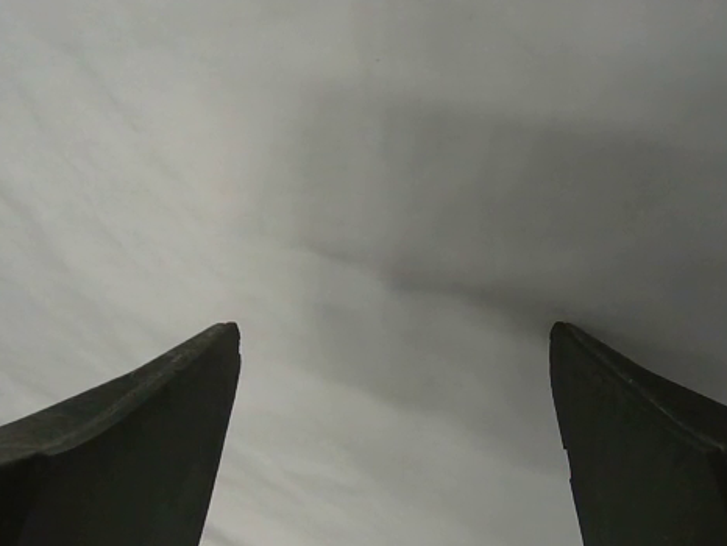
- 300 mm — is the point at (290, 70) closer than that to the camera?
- yes
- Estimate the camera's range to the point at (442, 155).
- roughly 138 mm
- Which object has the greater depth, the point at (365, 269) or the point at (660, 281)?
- the point at (365, 269)
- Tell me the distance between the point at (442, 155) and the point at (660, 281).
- roughly 55 mm
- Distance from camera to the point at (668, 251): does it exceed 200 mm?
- no
